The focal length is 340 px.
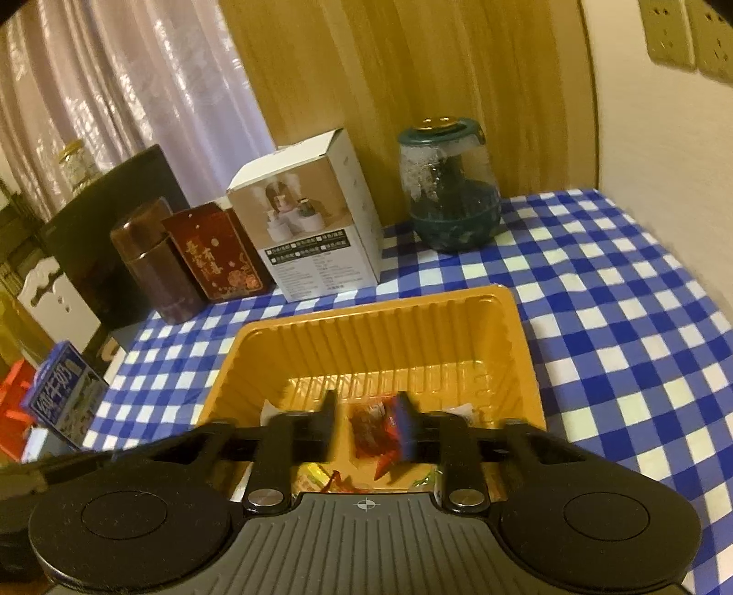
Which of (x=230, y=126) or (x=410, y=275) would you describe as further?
(x=230, y=126)

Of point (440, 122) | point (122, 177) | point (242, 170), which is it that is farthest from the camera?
point (122, 177)

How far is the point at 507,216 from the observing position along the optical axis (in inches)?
18.29

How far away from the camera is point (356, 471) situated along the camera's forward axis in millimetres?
260

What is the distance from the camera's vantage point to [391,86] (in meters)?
0.39

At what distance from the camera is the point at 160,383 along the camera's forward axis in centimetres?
41.5

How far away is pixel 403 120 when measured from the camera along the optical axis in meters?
0.42

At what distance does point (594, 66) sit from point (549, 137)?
156mm

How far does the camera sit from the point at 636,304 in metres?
0.28

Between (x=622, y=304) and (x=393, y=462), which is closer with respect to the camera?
(x=393, y=462)

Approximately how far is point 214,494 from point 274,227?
0.37m

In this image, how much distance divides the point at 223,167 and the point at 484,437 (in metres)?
1.48

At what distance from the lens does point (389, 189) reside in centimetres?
49.1

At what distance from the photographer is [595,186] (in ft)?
1.52

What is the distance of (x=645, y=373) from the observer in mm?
229

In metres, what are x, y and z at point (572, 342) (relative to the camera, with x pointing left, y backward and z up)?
(-0.197, -0.283, -0.024)

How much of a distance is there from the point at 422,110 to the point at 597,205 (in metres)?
0.30

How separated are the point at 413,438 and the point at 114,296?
36.72 inches

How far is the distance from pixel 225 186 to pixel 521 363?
142.5 cm

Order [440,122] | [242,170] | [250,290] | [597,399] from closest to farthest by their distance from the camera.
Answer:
[597,399], [440,122], [242,170], [250,290]

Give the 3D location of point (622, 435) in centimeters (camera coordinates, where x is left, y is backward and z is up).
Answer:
(-20.4, -20.4, -9.4)

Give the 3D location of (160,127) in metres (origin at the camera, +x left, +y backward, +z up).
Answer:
(0.877, -1.105, 0.814)

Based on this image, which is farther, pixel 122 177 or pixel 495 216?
pixel 122 177
